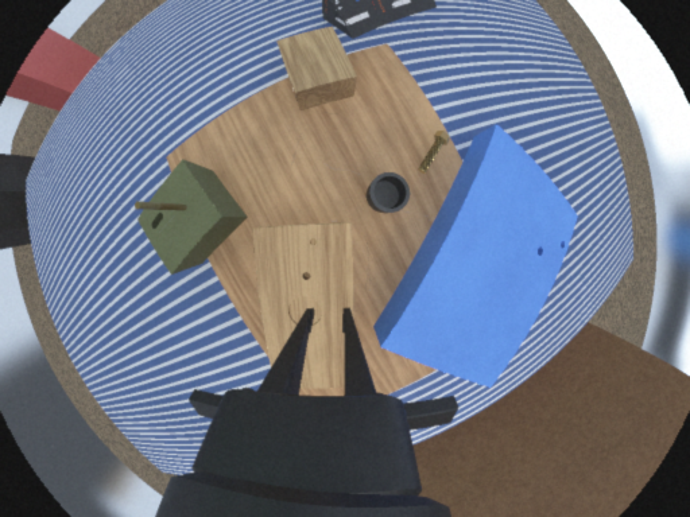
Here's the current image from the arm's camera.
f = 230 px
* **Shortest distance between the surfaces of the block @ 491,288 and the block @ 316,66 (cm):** 11.8
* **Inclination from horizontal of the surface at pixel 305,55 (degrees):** 0
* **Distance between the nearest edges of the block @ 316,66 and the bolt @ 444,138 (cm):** 8.0
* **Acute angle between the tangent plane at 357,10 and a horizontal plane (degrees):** 47
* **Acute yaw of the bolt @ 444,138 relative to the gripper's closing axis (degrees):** 56
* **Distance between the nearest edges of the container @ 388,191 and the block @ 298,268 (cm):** 2.2
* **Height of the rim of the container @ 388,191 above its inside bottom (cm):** 2.1
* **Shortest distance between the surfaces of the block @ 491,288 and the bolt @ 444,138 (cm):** 2.3
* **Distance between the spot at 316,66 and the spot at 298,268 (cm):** 16.0
